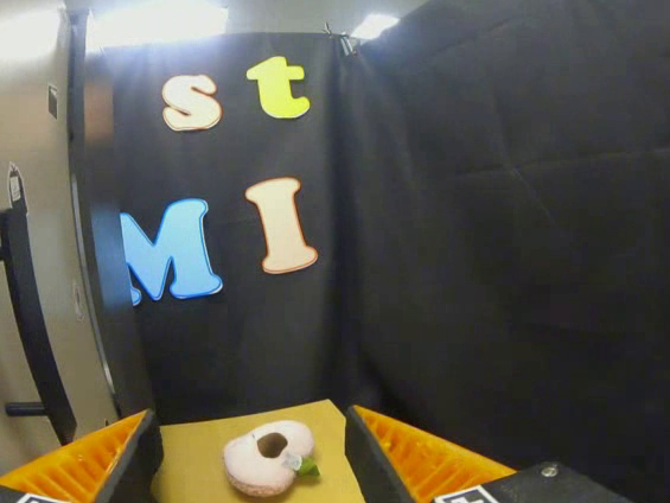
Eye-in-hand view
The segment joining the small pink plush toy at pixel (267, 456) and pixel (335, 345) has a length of 603 mm.
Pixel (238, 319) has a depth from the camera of 1046 mm.
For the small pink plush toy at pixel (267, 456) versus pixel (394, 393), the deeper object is pixel (394, 393).
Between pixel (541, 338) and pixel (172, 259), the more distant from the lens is pixel (172, 259).
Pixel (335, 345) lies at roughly 1180 mm from the camera.
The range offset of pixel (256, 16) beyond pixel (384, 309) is 288 mm.
